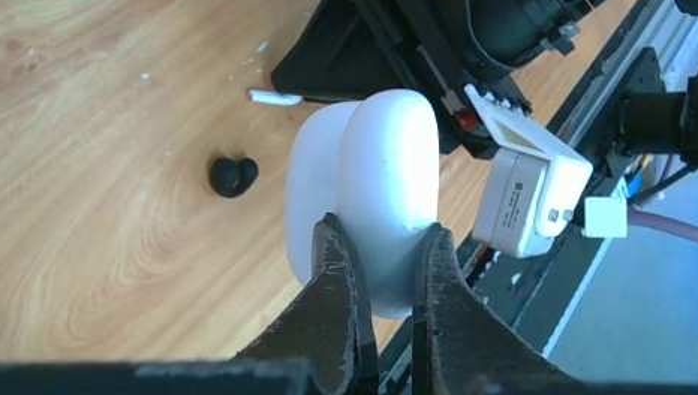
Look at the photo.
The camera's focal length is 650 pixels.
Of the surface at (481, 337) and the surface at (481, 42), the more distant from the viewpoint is the surface at (481, 42).
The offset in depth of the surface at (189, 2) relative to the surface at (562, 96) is -9.5 in.
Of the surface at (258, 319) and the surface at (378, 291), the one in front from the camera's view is the surface at (378, 291).
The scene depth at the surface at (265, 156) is 14.6 in.
